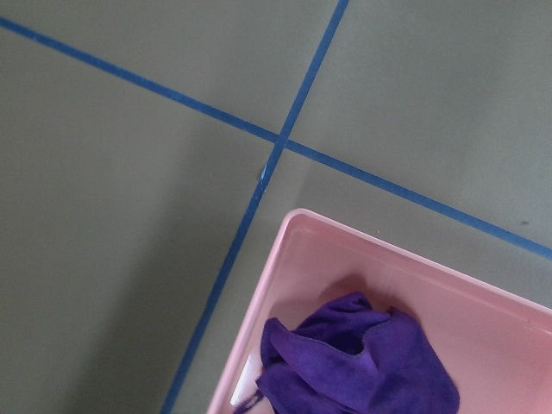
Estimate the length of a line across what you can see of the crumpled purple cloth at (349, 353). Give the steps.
Physical size ≈ 17.1 cm
Opposite edges: (260, 353), (435, 353)
Apparent size = 435 - 260 = 175 px
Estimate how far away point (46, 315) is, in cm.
41.0
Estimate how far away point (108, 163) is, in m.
0.42
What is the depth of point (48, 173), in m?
0.42
